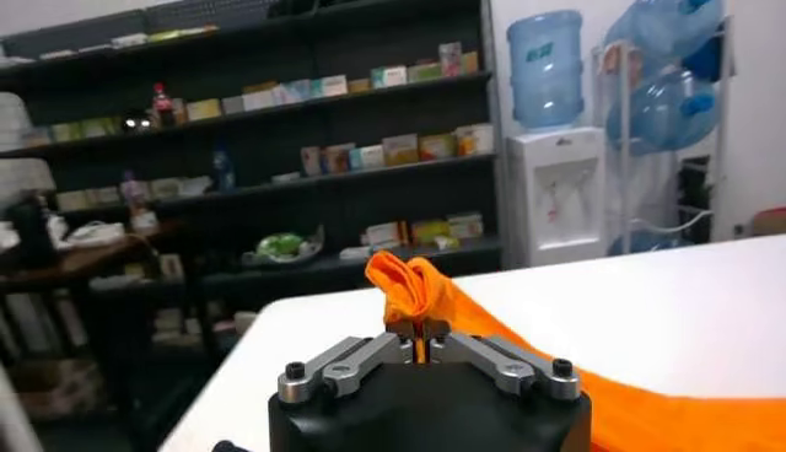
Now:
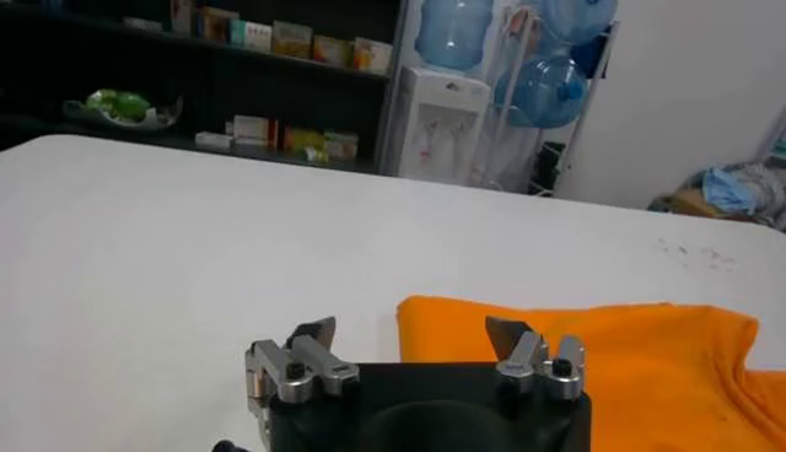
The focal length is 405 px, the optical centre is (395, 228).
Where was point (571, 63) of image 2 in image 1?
[687, 75]
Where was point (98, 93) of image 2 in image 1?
[265, 241]
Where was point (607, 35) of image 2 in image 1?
[722, 33]
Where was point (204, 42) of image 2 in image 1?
[331, 176]
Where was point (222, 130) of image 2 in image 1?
[360, 243]
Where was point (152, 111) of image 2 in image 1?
[304, 244]
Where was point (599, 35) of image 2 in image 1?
[713, 36]
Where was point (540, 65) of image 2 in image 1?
[652, 90]
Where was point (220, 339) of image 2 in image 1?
out of view
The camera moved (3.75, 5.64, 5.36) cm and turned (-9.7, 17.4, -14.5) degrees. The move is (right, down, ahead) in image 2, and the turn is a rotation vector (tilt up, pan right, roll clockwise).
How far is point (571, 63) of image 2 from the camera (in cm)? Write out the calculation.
In image 1: (687, 75)
Lens distortion: small
Without the rotation = (687, 75) rotated by (9.7, -17.4, 14.5) degrees = (574, 82)
Shift in y = 82 - 63 = 19 px
Pixels from centre = 82 - 228 = -146 px
Depth = (focal length · move down - pixels from centre · move ahead) / shift = (405 · 5.64 - (-146) · 5.36) / 19 = (2284.2 - (-782.56)) / 19 = 3066.76 / 19 = 161.4 cm
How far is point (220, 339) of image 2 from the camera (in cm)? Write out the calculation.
In image 1: out of view, so can't triangulate
Depth by eye ≈ 26.7 cm
